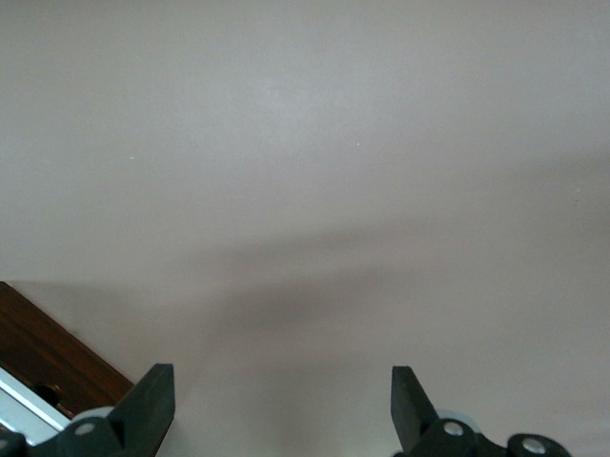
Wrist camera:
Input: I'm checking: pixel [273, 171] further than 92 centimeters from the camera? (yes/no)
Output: No.
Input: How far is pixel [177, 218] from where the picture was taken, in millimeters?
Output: About 561 millimeters.
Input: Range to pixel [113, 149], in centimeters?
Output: About 53.5 centimeters.
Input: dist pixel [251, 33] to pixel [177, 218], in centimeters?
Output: About 28.4 centimeters.
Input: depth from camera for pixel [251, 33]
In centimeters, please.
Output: About 50.3 centimeters.
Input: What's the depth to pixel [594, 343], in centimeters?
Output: About 62.7 centimeters.
